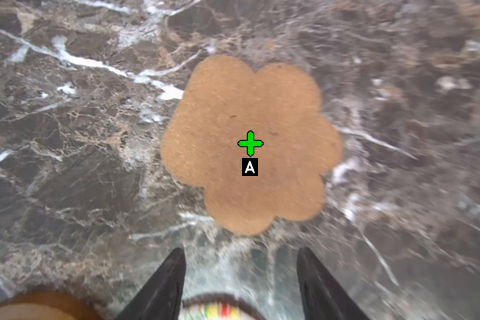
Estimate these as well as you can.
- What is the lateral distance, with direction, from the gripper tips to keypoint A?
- Best guess: 0.9 centimetres to the right.
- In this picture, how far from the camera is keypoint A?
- It's about 13.6 centimetres away.
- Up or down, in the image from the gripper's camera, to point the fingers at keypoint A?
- Direction: up.
